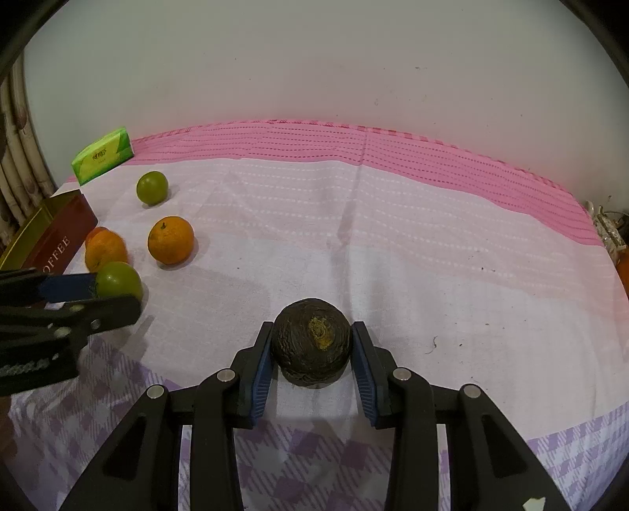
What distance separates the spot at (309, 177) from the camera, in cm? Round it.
23 centimetres.
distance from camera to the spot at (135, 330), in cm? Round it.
12 centimetres.
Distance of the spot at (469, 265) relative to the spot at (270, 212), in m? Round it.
0.16 metres.
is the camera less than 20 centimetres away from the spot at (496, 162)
No.
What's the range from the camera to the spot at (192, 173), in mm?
248 millimetres.
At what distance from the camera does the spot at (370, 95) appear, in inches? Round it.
12 inches.
